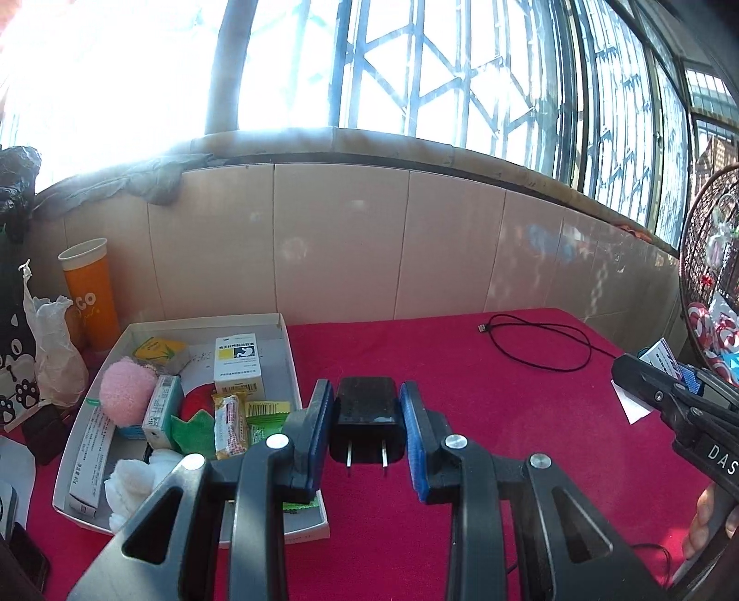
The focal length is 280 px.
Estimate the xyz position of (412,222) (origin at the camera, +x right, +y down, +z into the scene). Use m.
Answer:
(0.072, -0.142, 0.428)

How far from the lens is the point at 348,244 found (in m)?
0.42

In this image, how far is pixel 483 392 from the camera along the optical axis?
337 millimetres

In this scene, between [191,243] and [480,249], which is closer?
[191,243]

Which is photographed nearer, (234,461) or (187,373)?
(234,461)

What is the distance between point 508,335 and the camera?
1.528 feet

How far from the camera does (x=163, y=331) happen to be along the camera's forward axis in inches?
13.36

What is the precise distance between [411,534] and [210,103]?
2.184 feet

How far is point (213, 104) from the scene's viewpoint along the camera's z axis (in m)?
0.35

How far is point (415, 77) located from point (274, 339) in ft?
2.12

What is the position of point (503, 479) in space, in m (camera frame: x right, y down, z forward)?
(0.039, 0.047, 0.064)

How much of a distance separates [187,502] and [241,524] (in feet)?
0.05

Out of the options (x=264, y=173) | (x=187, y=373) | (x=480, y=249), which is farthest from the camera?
(x=480, y=249)

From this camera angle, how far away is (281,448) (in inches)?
2.96

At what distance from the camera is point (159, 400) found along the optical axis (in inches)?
8.10

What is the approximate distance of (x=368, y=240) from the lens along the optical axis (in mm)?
423

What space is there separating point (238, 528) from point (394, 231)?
0.43 meters

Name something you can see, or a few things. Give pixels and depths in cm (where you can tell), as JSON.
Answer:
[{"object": "orange paper cup", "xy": [90, 296]}, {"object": "shallow white cardboard tray", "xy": [290, 364], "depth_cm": 30.9}]
